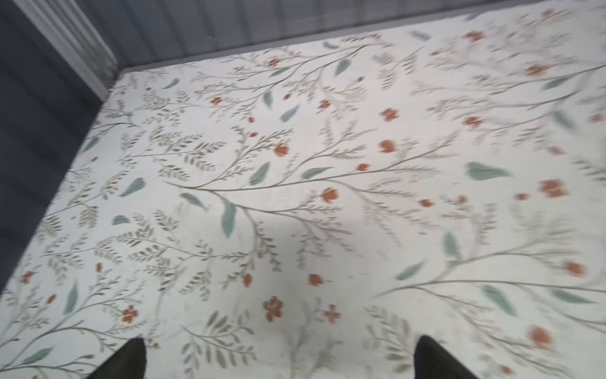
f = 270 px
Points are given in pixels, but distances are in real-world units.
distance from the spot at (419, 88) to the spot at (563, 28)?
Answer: approx. 0.163m
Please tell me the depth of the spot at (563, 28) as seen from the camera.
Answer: approx. 0.322m
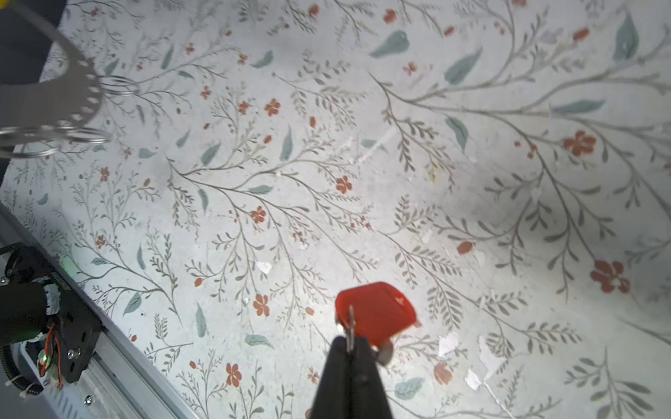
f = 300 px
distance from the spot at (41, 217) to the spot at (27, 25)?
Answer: approx. 0.316m
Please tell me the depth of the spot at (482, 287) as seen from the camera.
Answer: approx. 0.198m
